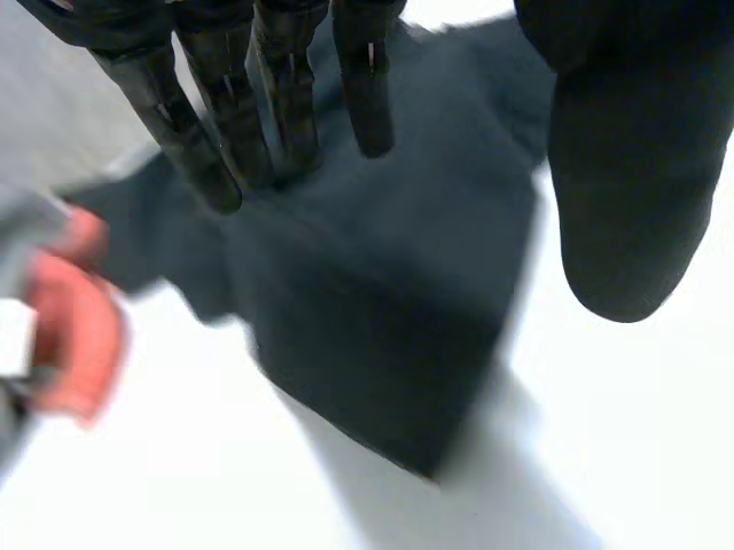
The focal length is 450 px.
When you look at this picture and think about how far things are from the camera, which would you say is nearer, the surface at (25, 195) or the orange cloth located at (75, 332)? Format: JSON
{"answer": "orange cloth located at (75, 332)"}
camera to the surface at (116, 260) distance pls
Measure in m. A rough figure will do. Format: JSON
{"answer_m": 0.37}
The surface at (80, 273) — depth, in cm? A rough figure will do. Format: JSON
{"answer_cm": 35}
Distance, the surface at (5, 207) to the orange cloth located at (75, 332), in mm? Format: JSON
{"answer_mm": 151}
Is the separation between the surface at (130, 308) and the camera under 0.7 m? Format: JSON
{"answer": true}
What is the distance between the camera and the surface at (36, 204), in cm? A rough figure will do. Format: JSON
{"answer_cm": 40}
